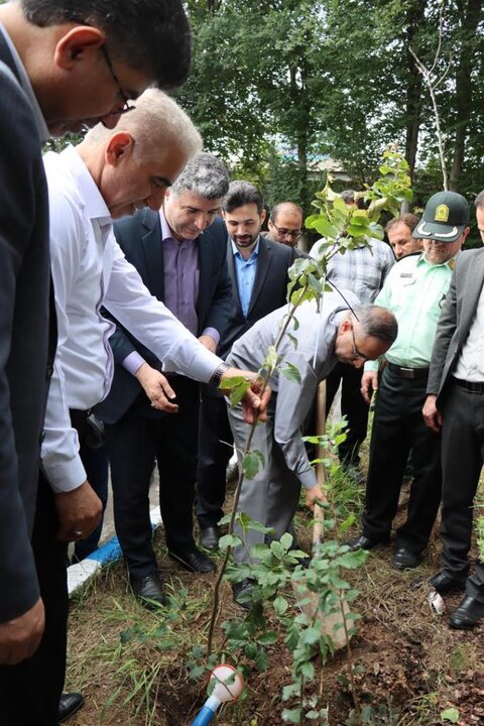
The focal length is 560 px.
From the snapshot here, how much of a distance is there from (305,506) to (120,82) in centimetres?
336

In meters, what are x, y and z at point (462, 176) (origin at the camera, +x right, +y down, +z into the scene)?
(5.05, -4.26, 12.93)

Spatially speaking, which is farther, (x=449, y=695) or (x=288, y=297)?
(x=449, y=695)

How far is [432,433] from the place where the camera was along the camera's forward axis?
322 centimetres

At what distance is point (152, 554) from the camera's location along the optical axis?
2865mm

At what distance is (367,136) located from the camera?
1364 centimetres

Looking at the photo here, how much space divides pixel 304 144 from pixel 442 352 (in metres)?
13.5

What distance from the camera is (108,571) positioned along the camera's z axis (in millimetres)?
2945

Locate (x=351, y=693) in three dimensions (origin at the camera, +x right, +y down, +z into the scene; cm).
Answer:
(40, 122, 209)

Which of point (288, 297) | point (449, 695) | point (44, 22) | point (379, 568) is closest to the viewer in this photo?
point (44, 22)

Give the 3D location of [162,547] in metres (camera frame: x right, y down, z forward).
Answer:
(-0.46, 1.07, 3.29)

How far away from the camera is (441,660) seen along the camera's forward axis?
248 cm

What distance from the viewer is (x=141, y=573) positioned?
110 inches

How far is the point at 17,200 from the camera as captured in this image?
2.85ft

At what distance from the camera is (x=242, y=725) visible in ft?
6.63

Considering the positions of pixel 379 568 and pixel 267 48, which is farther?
pixel 267 48

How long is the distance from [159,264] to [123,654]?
5.73 ft

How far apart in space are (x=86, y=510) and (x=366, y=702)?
1408 mm

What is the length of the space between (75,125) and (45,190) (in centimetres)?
24

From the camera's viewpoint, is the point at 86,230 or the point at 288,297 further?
the point at 288,297

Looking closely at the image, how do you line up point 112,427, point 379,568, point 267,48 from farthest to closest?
point 267,48
point 379,568
point 112,427

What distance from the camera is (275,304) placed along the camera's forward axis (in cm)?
379

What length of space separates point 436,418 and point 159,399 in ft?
5.12
